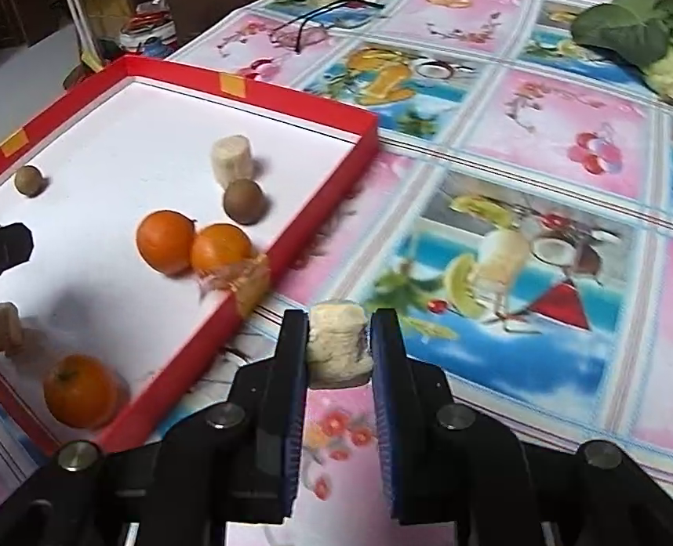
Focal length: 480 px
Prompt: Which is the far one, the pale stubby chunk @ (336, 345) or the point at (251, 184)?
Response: The point at (251, 184)

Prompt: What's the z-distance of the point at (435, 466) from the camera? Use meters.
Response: 0.071 meters

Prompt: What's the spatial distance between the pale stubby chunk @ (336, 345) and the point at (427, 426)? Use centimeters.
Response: 4.2 centimeters

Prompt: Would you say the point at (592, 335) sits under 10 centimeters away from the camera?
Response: Nope

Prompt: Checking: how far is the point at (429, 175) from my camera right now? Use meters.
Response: 0.286 meters

